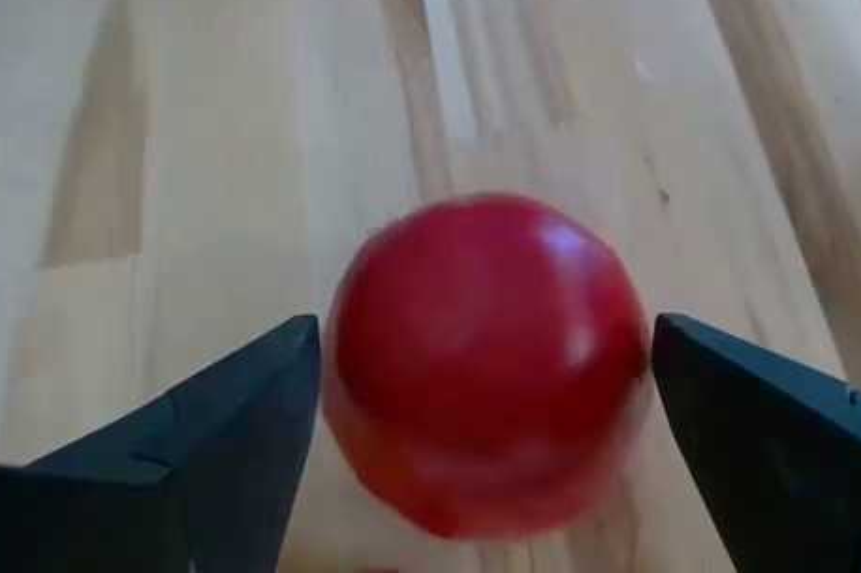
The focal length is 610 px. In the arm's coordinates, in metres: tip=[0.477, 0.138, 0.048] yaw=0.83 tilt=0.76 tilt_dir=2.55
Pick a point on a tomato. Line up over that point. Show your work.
Tomato: pixel (484, 357)
Where the gripper would land: (498, 340)
Offset right in the image ≈ -0.002 m
Offset up in the image ≈ -0.005 m
Image right, in the arm's axes = (cos(yaw), sin(yaw)) = (cos(0.83), sin(0.83)) = (0.675, 0.738)
Image up, in the arm's axes = (-sin(yaw), cos(yaw)) = (-0.738, 0.675)
Move = offset right × image right + offset up × image up = -0.002 × (0.675, 0.738) + (-0.005) × (-0.738, 0.675) = (0.002, -0.005) m
Goal = tip + move = (0.477, 0.138) + (0.002, -0.005) = (0.479, 0.133) m
Length of the move = √(0.002² + (-0.005)²) = 0.005 m
Lined up to begin with (within 0.02 m)? 0.005 < 0.02, so yes
